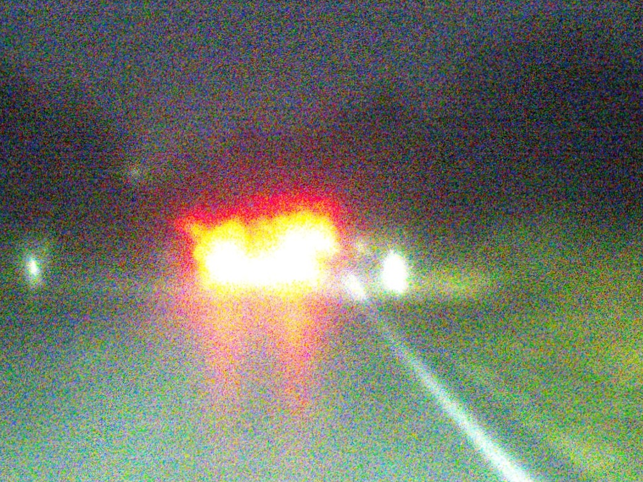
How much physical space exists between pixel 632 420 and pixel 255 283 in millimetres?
22727

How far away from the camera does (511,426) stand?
1686 centimetres

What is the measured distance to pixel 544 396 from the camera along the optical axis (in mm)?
19018

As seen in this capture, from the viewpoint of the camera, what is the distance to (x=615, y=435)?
51.9 feet

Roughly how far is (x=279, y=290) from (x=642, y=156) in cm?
956

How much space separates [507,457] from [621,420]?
3218 millimetres

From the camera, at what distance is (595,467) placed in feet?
45.0

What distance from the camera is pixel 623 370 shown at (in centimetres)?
2493

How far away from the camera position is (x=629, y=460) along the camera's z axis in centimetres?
1399

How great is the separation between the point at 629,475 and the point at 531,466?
0.66 meters

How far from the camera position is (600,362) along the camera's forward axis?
84.3 feet

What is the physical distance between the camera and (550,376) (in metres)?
22.7

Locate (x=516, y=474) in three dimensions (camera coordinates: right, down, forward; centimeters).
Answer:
(125, 148, 1353)

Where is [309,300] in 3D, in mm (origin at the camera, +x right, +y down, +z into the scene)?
(-226, 1126, 40136)

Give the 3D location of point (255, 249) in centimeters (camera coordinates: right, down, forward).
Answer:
(-126, 16, 4023)

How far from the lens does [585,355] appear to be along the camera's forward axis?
2730 cm
